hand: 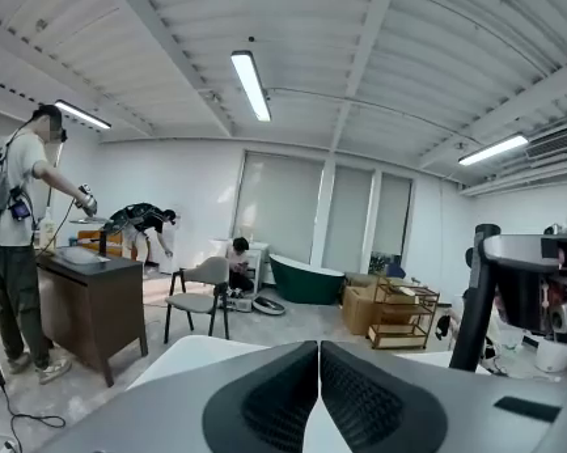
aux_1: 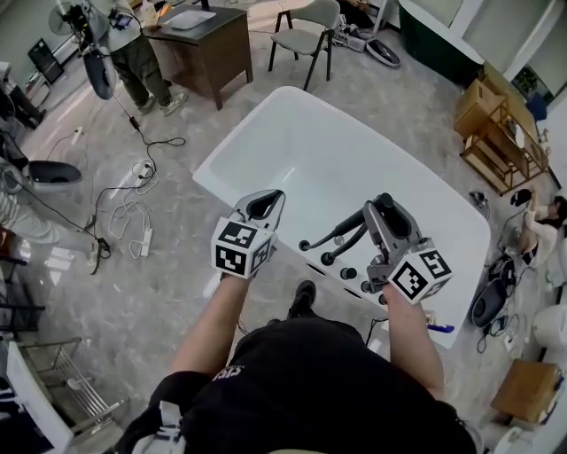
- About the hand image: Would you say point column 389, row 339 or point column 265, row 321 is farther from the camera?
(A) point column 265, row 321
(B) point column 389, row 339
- A
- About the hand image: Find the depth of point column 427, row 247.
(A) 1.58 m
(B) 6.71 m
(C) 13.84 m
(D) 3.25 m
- D
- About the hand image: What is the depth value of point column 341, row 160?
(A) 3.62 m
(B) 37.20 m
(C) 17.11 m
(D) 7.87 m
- A
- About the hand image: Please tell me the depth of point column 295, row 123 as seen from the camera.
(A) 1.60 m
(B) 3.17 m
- B
